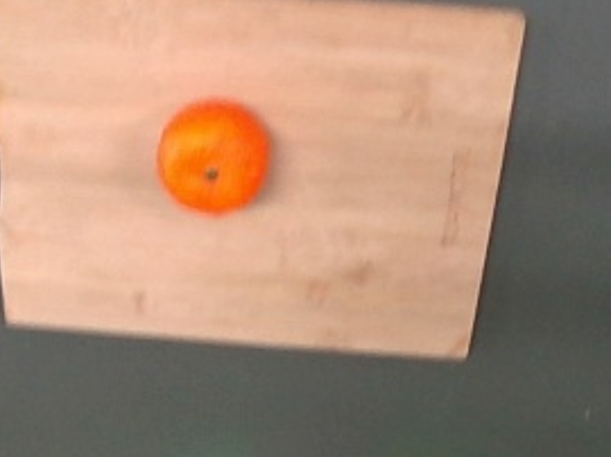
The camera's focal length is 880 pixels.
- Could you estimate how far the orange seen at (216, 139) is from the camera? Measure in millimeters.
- 508 millimeters
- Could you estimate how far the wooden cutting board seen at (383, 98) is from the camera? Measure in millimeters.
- 544 millimeters
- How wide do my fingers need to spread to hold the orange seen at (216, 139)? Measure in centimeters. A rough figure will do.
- 7 centimeters
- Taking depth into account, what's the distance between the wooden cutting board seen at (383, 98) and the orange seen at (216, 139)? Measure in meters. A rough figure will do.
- 0.11 meters
